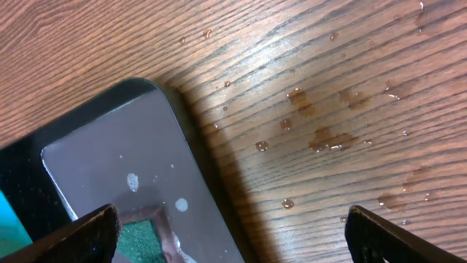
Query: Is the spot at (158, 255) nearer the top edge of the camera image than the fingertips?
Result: no
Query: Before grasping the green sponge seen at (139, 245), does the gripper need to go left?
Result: yes
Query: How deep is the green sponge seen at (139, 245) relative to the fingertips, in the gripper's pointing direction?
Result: around 7.6 centimeters
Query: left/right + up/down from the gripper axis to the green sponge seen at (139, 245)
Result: 8.3 centimeters to the left; 10.9 centimeters down
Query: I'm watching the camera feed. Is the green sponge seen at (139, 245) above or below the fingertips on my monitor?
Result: below
